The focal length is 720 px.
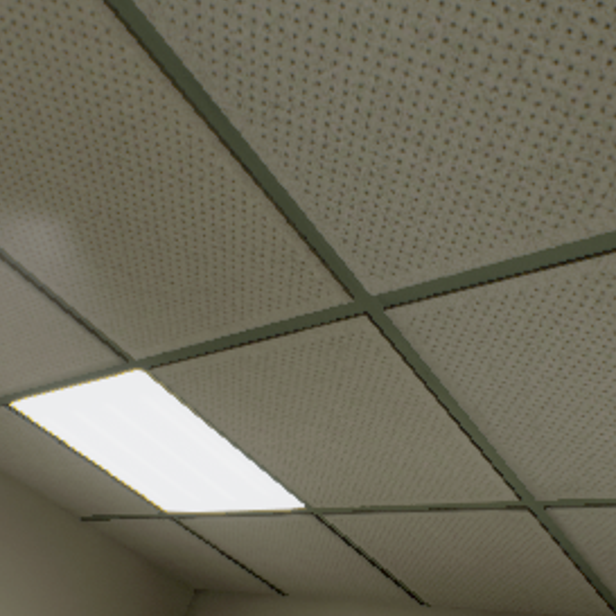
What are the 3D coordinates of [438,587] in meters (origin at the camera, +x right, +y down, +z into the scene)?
(0.61, 1.31, 3.16)

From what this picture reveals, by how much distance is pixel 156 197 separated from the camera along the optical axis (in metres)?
1.83

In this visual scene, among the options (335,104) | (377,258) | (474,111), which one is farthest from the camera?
(377,258)

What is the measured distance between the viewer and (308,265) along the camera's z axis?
1816mm

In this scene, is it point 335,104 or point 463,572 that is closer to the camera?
point 335,104

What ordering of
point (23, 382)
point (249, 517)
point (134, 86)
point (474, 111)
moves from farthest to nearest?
point (249, 517), point (23, 382), point (134, 86), point (474, 111)

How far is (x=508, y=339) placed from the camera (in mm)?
1760

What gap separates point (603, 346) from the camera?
5.46 ft

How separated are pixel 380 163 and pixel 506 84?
0.30 meters

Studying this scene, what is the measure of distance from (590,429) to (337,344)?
730 millimetres

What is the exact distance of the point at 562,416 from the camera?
191cm

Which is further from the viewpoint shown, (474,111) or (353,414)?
(353,414)

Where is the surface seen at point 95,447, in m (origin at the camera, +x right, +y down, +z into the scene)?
(-0.95, 0.64, 3.21)

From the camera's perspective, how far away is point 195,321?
2171mm

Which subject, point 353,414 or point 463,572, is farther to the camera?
point 463,572

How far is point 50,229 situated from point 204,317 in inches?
18.3

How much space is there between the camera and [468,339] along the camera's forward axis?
181 cm

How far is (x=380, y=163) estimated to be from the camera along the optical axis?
152 centimetres

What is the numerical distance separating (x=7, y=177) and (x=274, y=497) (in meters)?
1.63

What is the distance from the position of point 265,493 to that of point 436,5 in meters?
2.17

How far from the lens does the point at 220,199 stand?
5.76 feet

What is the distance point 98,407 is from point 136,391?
0.31 meters

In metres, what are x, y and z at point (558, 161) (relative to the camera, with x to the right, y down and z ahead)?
(0.46, -0.25, 1.37)
